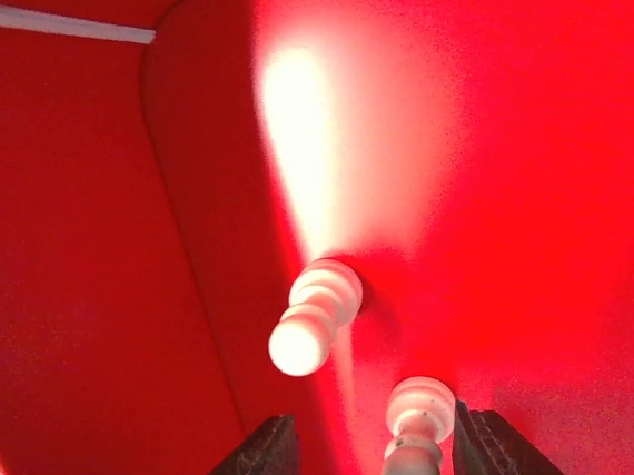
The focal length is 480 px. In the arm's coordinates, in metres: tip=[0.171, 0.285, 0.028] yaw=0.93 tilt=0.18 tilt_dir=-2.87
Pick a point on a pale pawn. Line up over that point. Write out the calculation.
Pale pawn: pixel (414, 439)
Going straight down, the gripper lands at: (385, 441)
Gap right in the image ≈ 0.006 m
Gap up in the image ≈ -0.001 m
Image right, in the arm's axes = (cos(yaw), sin(yaw)) = (cos(0.93), sin(0.93)) = (0.598, 0.802)
Image up, in the arm's axes = (-sin(yaw), cos(yaw)) = (-0.802, 0.598)
Move = gap right × image right + gap up × image up = 0.006 × (0.598, 0.802) + (-0.001) × (-0.802, 0.598) = (0.004, 0.004) m
Target = tip + move = (0.171, 0.285) + (0.004, 0.004) = (0.175, 0.289) m
Distance to move = √(0.004² + 0.004²) = 0.006 m
Lined up already (within 0.02 m)? 0.006 < 0.02, so yes
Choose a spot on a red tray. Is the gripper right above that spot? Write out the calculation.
Red tray: pixel (625, 278)
Going straight down, the gripper lands at: (385, 441)
Gap right in the image ≈ 0.046 m
Gap up in the image ≈ 0.029 m
Image right, in the arm's axes = (cos(yaw), sin(yaw)) = (cos(0.93), sin(0.93)) = (0.598, 0.802)
Image up, in the arm's axes = (-sin(yaw), cos(yaw)) = (-0.802, 0.598)
Move = gap right × image right + gap up × image up = 0.046 × (0.598, 0.802) + 0.029 × (-0.802, 0.598) = (0.004, 0.054) m
Target = tip + move = (0.171, 0.285) + (0.004, 0.054) = (0.175, 0.339) m
Distance to move = √(0.004² + 0.054²) = 0.054 m
Lined up (within 0.02 m)? 0.054 ≥ 0.02, so no
